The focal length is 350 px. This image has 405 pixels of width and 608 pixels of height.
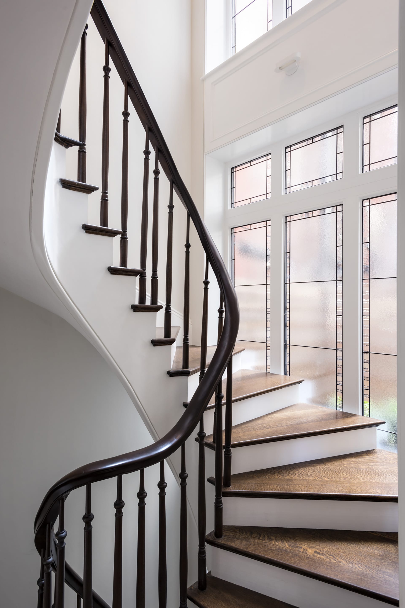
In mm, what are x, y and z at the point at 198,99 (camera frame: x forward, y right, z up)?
(3267, -38, 1930)

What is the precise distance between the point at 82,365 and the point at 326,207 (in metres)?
2.13

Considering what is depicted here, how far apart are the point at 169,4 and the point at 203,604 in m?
4.29

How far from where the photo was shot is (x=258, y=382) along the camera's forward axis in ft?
7.93

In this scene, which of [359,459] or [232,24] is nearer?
[359,459]

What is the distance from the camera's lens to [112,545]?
2.54 m

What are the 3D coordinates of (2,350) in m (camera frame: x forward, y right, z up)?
(2.40, -1.38, -0.32)

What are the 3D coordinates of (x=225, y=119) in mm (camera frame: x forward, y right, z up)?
(2988, 203, 1593)

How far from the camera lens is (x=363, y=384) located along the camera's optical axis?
7.50 feet

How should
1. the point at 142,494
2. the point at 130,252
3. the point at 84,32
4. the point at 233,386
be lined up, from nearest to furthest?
the point at 142,494, the point at 84,32, the point at 233,386, the point at 130,252

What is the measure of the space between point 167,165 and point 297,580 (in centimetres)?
192

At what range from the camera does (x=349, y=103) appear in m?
2.31

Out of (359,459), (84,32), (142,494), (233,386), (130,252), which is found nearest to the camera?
(142,494)

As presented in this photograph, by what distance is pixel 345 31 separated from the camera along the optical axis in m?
2.20

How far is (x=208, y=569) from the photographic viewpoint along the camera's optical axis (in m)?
1.74

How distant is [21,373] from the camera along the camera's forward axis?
243 cm

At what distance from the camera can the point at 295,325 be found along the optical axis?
8.87ft

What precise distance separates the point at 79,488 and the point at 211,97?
11.1 ft

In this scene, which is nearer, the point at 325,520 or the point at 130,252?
the point at 325,520

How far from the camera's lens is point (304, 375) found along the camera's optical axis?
2631 mm

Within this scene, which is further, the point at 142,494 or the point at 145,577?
the point at 145,577

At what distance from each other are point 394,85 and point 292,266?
129 cm

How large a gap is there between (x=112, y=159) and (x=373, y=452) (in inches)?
109
